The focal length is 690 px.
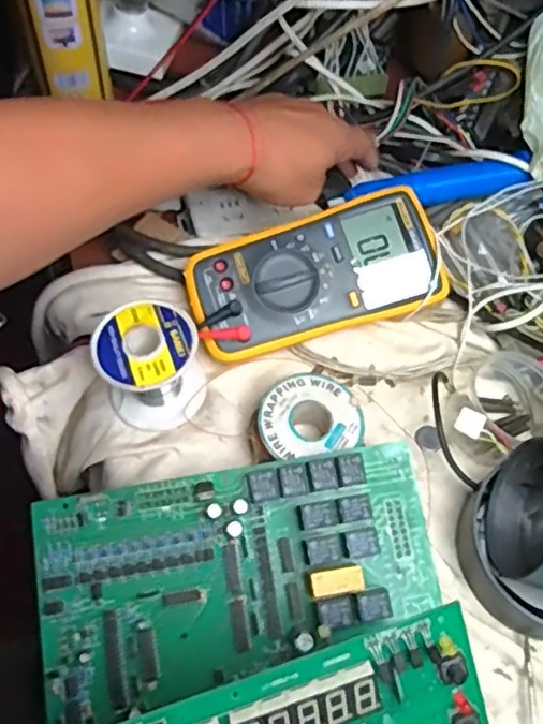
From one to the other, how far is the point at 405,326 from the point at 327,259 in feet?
0.273

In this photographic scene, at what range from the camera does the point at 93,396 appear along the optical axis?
48.1cm

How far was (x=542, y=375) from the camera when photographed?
0.478 meters

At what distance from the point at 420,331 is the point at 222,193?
195mm

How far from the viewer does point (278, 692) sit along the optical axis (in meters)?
0.300

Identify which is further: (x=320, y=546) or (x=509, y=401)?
(x=509, y=401)

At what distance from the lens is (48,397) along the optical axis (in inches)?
18.57

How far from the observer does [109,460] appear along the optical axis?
18.23 inches

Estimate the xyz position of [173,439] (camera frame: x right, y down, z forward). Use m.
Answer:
(-0.065, 0.049, 0.457)

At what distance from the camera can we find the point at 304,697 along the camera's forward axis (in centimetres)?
29.6

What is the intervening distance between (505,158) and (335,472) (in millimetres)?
299

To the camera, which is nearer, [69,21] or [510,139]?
[69,21]

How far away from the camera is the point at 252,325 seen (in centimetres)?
47.3

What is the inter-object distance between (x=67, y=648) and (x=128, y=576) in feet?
0.158

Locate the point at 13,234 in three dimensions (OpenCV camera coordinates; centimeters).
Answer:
(-11.4, -5.8, 30.1)

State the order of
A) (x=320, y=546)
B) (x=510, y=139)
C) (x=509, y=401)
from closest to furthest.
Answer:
(x=320, y=546), (x=509, y=401), (x=510, y=139)

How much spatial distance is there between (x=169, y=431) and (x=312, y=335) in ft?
0.391

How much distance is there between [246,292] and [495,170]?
22.9 cm

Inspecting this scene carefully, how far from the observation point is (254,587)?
0.403 m

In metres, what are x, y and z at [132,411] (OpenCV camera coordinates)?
(-0.095, 0.031, 0.469)

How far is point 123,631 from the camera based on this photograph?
1.284 feet

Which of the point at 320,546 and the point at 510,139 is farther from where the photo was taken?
the point at 510,139

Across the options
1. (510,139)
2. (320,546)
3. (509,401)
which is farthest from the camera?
(510,139)
